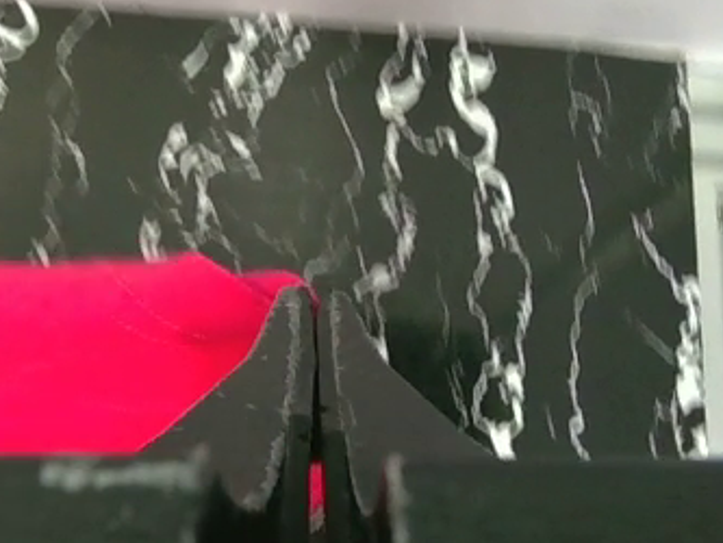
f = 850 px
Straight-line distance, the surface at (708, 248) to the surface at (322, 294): 20.8 cm.
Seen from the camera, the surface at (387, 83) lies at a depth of 45.7 cm.
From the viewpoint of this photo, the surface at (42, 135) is 43.9 cm away.
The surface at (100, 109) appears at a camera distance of 44.4 cm.
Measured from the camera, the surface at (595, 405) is 42.4 cm away.
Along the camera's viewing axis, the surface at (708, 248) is 46.0 cm out.
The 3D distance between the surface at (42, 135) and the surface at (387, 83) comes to 18.7 cm.
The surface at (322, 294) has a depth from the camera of 42.9 cm.
